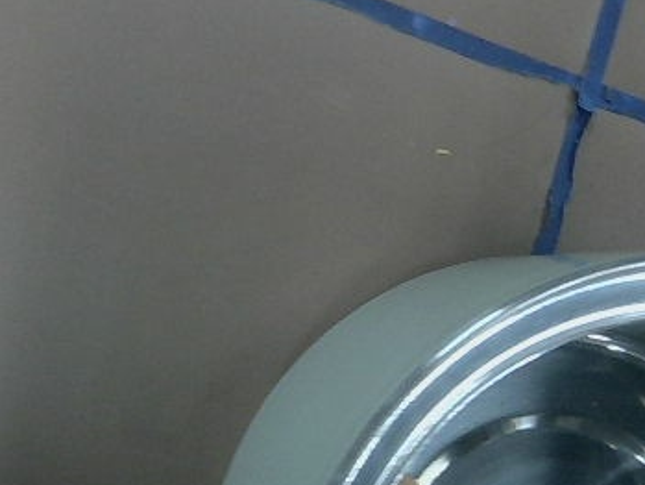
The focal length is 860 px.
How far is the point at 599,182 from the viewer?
37.0cm

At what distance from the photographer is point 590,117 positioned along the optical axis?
0.372 meters

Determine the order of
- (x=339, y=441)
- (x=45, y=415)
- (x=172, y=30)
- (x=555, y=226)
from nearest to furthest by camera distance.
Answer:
(x=339, y=441), (x=45, y=415), (x=172, y=30), (x=555, y=226)

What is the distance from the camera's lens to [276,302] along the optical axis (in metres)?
0.336

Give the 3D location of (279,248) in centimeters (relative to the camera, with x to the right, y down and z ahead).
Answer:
(-1.7, 0.3, 33.8)

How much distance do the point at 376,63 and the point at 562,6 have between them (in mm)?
86

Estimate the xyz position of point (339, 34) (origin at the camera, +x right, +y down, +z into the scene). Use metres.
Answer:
(0.006, -0.082, 0.350)

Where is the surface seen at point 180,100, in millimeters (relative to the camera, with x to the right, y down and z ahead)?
(-55, -54, 335)

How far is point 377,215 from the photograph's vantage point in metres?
0.348

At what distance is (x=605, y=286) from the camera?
0.222 m

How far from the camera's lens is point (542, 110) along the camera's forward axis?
367 mm

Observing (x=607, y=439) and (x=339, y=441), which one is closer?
(x=339, y=441)

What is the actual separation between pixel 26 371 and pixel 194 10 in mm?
152

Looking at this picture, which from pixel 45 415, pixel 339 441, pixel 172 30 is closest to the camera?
pixel 339 441

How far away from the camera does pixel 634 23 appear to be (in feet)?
1.244

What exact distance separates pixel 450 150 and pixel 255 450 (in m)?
0.151

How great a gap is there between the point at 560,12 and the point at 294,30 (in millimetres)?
114

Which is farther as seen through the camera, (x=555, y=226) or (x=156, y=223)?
(x=555, y=226)

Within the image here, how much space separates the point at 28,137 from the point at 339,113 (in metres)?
0.119

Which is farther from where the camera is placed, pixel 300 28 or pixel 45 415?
pixel 300 28

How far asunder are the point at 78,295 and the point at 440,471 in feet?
0.491

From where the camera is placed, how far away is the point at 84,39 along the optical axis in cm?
32.9

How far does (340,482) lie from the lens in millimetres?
205
